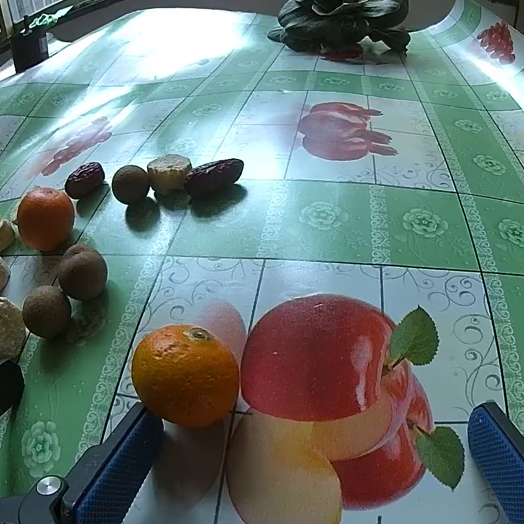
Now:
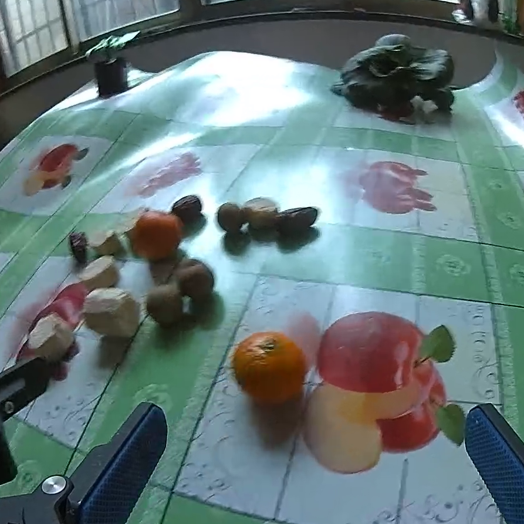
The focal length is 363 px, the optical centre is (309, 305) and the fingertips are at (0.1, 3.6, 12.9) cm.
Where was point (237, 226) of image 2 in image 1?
[142, 194]
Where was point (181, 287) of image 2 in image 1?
[62, 285]
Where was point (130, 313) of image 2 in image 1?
[10, 327]
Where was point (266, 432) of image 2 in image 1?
[179, 485]
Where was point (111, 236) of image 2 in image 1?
[1, 227]
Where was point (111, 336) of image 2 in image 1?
out of view
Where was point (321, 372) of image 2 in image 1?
[249, 394]
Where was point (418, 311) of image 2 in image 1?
[383, 289]
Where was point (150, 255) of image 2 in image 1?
[39, 245]
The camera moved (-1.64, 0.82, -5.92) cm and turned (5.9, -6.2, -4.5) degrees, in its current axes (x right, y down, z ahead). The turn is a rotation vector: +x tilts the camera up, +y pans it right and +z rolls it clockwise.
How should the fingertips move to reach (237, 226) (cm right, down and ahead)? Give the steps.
Same point in image 1: (142, 194)
Lens distortion: too large to triangulate
Estimated depth ≈ 24.7 cm
Right of the camera ≈ -5.1 cm
Down from the camera ≈ -5.5 cm
Offset = (right, down, depth) − fingertips = (-5.1, -5.5, 24.7) − (0.1, 3.6, 12.9) = (-5.2, -9.1, 11.8) cm
If I closed now, would that point be between the fingertips? no
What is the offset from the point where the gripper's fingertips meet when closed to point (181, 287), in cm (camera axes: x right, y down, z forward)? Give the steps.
Same point in image 1: (62, 285)
Lens distortion: too large to triangulate
Estimated depth ≈ 20.0 cm
Right of the camera ≈ -7.4 cm
Down from the camera ≈ -1.0 cm
Offset = (right, down, depth) − fingertips = (-7.4, -1.0, 20.0) − (0.1, 3.6, 12.9) = (-7.5, -4.6, 7.1) cm
If I closed now, would that point be between the fingertips? no
